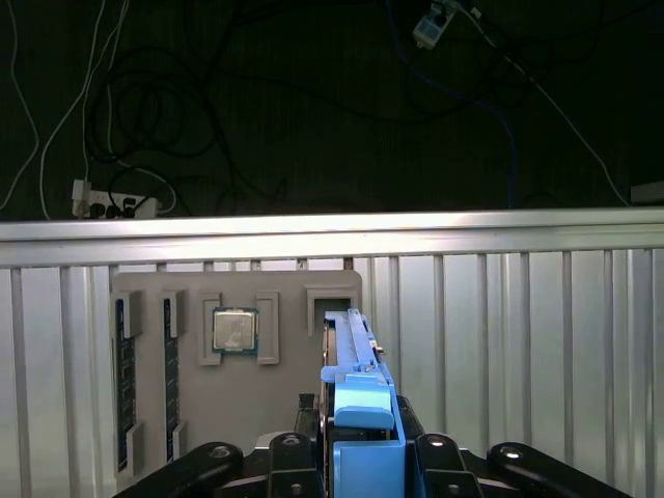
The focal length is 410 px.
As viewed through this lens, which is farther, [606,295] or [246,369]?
[606,295]

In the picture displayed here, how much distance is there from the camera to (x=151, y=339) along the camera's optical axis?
13.34 inches

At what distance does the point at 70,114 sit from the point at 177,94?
1.010 feet

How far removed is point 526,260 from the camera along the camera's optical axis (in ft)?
1.213

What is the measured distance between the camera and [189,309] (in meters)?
0.336

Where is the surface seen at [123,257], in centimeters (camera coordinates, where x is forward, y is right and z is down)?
(34.5, -17.6, 0.3)

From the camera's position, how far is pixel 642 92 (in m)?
1.237

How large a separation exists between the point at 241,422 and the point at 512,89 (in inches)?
48.63

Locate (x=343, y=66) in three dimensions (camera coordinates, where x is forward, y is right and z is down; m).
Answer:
(1.181, 0.034, -0.542)

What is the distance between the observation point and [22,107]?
1.139 meters

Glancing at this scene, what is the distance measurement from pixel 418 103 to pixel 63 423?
3.748ft

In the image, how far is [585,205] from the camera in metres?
1.241

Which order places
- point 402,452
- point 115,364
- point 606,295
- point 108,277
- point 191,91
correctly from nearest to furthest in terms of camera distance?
point 402,452, point 115,364, point 108,277, point 606,295, point 191,91

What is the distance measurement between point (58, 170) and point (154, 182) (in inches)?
10.58

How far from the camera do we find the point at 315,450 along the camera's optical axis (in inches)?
4.27

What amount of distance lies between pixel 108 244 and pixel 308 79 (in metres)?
0.975

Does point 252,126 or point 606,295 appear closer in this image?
point 606,295

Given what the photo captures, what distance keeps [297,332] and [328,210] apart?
866 mm

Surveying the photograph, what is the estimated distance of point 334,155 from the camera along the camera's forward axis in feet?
3.897

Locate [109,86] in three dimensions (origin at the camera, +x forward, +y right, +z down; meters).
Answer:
(1.147, -0.629, -0.474)

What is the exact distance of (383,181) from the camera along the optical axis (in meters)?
1.199

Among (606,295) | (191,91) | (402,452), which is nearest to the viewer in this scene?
(402,452)

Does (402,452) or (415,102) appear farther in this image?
(415,102)
